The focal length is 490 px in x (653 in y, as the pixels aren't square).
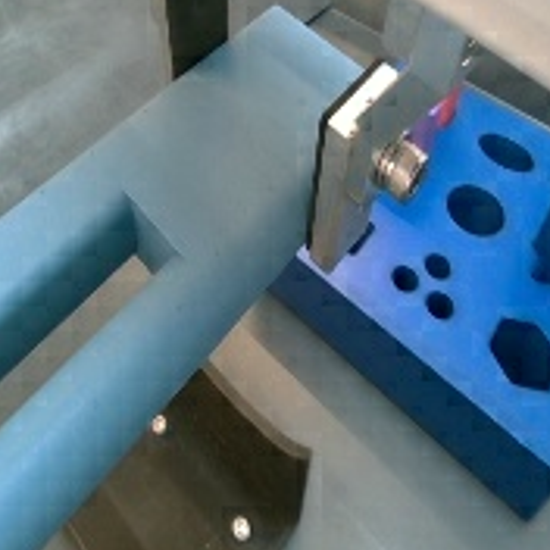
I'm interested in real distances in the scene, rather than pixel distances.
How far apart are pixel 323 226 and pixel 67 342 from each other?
0.298 metres

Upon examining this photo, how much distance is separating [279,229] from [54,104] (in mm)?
376

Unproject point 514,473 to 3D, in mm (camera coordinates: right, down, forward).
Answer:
(144, 90, 307)

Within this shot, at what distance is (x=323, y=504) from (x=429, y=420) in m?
0.084

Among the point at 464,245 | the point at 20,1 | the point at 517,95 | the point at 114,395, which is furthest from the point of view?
the point at 517,95

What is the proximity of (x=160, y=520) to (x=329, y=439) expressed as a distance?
118mm

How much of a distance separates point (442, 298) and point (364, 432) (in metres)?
0.087

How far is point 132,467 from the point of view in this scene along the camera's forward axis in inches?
12.34

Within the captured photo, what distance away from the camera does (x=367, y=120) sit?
0.357ft

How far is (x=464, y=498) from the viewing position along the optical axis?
0.324 m

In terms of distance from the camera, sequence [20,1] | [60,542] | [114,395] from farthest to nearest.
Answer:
[20,1], [60,542], [114,395]

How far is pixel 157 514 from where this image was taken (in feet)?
0.985

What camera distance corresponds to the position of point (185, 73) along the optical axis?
0.150 meters

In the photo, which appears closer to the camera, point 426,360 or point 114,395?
point 114,395

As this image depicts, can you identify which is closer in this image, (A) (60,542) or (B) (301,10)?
(A) (60,542)

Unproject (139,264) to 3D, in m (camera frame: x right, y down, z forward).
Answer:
(-0.115, -0.007, 0.406)

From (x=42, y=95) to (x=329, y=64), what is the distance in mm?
358

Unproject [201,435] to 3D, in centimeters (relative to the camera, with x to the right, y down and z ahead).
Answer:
(-5.0, 8.1, 32.7)

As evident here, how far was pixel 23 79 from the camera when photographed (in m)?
0.413

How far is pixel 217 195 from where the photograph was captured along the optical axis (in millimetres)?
124

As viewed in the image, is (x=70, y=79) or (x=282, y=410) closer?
(x=282, y=410)

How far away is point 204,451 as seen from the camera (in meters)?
0.322

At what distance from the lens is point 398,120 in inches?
4.46
